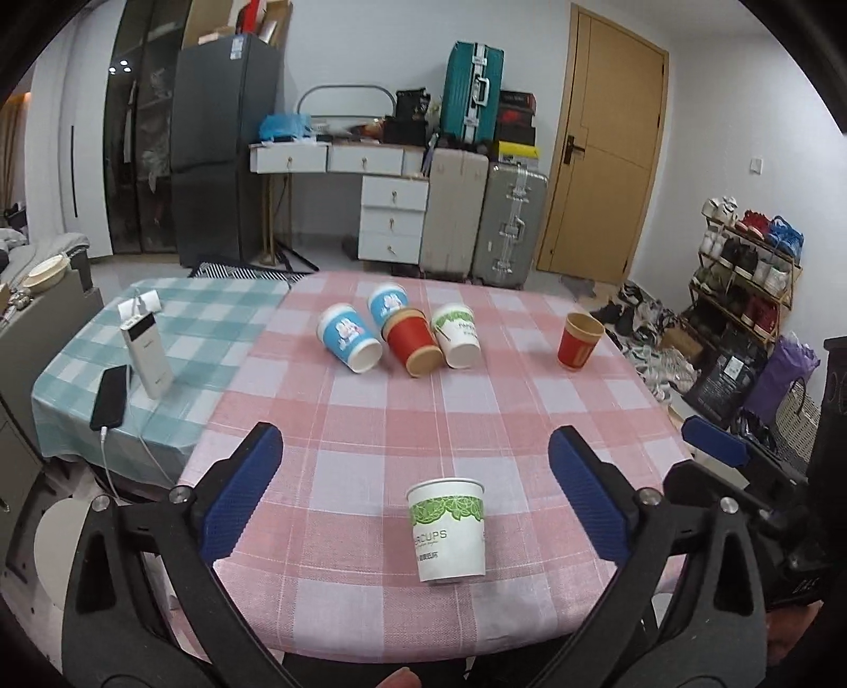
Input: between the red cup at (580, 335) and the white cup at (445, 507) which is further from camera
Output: red cup
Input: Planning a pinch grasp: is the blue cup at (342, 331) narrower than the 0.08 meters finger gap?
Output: yes
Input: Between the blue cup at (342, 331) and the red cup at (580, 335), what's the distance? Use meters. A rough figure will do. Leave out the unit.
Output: 0.39
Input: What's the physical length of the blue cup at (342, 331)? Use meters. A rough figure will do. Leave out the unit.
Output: 0.11
